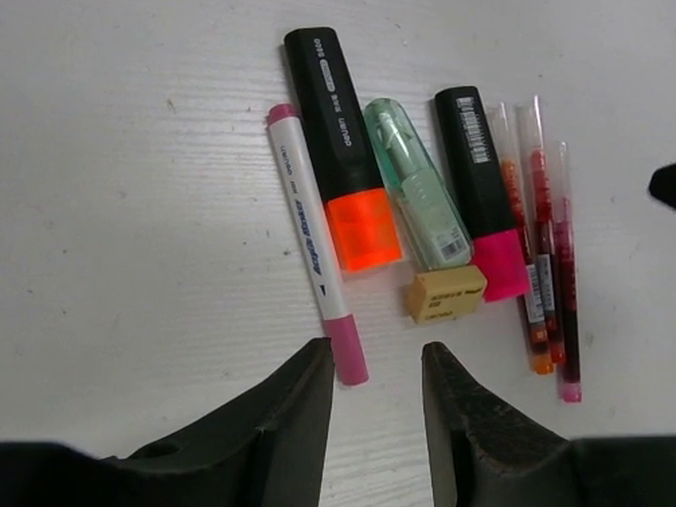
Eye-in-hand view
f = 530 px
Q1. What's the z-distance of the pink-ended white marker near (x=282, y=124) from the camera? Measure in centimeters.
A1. 21.5 cm.

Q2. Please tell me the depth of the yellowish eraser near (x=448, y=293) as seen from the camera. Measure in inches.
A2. 9.2 in.

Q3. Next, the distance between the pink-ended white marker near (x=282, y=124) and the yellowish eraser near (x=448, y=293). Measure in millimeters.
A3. 100 mm.

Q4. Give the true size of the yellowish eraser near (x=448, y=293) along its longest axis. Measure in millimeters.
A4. 37 mm.

